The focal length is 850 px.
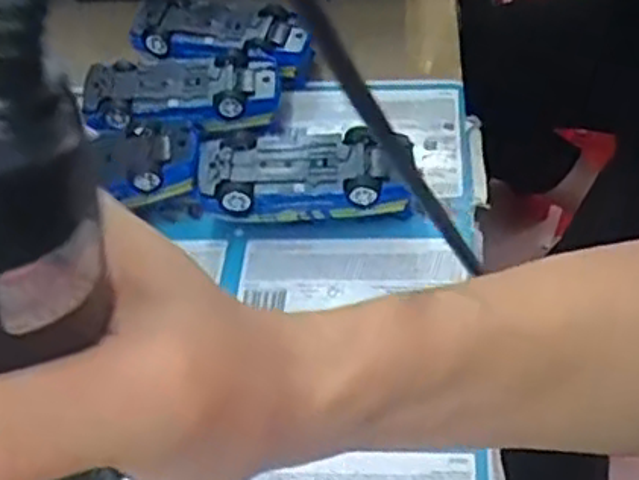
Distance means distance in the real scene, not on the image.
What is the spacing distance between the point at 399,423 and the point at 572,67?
0.84 metres

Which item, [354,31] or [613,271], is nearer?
[613,271]

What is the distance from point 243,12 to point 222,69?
0.07 metres

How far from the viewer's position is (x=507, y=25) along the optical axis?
1.01m

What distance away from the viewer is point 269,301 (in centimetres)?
50.4

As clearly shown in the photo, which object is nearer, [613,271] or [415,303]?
[415,303]

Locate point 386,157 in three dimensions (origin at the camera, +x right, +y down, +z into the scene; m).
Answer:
(0.040, -0.050, 0.512)

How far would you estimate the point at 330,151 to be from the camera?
1.712 feet

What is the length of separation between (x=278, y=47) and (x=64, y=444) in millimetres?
485

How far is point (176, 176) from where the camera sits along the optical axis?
528 mm

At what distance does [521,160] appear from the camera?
1.12 metres

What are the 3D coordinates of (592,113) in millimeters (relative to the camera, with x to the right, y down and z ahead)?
(338, -157, 1043)

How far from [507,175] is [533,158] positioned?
4.4 cm

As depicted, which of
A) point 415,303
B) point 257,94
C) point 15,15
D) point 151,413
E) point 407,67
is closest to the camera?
point 15,15

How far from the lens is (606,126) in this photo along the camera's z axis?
1053mm

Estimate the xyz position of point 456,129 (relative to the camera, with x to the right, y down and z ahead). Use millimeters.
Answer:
(93, -75, 576)

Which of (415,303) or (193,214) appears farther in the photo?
(193,214)

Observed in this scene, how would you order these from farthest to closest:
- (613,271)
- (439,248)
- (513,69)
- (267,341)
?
(513,69), (439,248), (613,271), (267,341)

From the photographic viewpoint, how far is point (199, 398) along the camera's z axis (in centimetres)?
16.9

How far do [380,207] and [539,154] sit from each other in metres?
0.66

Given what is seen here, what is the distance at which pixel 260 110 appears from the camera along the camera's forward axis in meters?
0.57

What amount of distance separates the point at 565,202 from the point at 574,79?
200 mm

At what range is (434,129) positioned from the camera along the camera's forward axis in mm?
588
